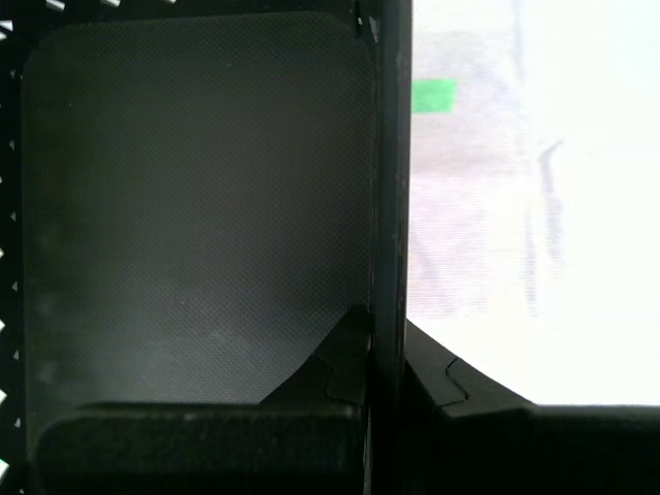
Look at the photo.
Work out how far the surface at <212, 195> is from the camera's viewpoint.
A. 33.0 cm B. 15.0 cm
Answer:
B.
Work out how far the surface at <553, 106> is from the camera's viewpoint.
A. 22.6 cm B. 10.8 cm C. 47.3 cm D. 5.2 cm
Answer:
A.
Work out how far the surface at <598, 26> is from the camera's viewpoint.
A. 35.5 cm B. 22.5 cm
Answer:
B.
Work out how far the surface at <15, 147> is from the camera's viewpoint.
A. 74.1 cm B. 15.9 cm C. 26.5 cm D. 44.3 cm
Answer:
B.
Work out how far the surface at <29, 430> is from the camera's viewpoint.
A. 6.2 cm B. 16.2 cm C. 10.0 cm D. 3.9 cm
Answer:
B.
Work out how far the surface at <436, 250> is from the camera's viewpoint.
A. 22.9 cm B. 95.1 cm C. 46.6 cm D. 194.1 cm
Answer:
A.
